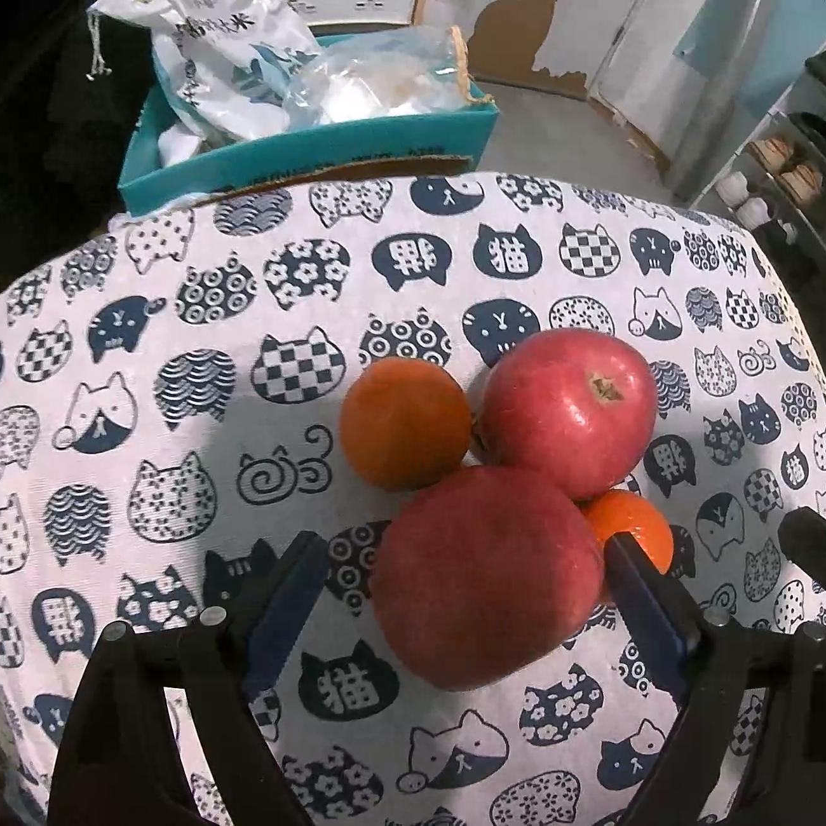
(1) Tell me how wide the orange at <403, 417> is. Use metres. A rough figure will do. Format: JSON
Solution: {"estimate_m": 0.04}
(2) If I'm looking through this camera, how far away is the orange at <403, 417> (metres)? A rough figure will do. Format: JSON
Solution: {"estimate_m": 0.12}
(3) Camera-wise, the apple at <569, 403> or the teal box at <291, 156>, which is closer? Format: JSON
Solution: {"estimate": "apple"}
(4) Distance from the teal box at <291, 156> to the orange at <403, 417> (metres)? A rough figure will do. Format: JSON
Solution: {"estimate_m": 0.28}
